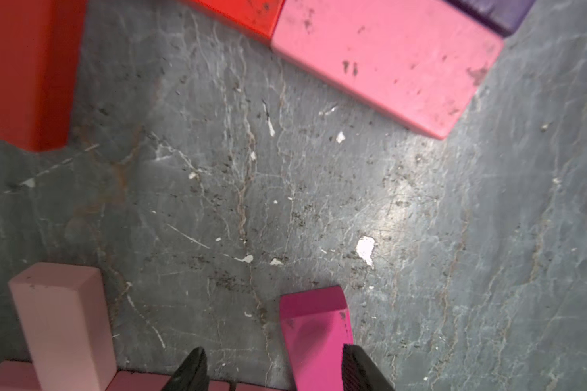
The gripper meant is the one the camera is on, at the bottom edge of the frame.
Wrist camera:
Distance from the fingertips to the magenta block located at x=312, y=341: 22 millimeters.
